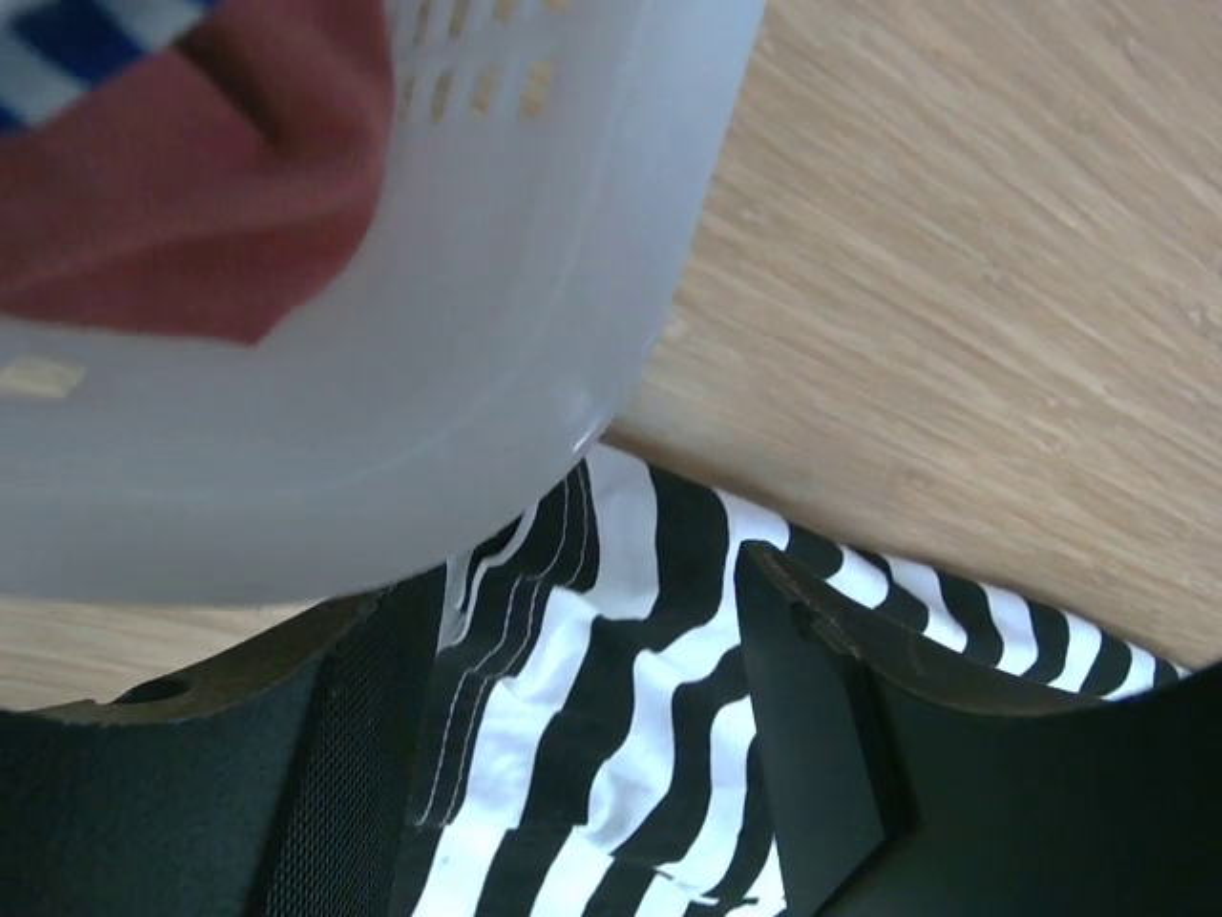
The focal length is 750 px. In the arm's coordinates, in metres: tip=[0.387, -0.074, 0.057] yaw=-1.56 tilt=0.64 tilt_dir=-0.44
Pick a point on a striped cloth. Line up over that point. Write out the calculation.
Striped cloth: at (587, 778)
Going straight down, the gripper lands at: (585, 540)
Gap right in the image ≈ 0.007 m
Gap up in the image ≈ -0.082 m
Image right, in the arm's axes = (cos(yaw), sin(yaw)) = (cos(-1.56), sin(-1.56)) = (0.011, -1.000)
Image up, in the arm's axes = (-sin(yaw), cos(yaw)) = (1.000, 0.011)
Move = gap right × image right + gap up × image up = 0.007 × (0.011, -1.000) + (-0.082) × (1.000, 0.011) = (-0.082, -0.008) m
Goal = tip + move = (0.387, -0.074) + (-0.082, -0.008) = (0.305, -0.082) m
Length of the move = √((-0.082)² + (-0.008)²) = 0.082 m
Lined up before the move (within 0.02 m)? 0.082 ≥ 0.02, so no
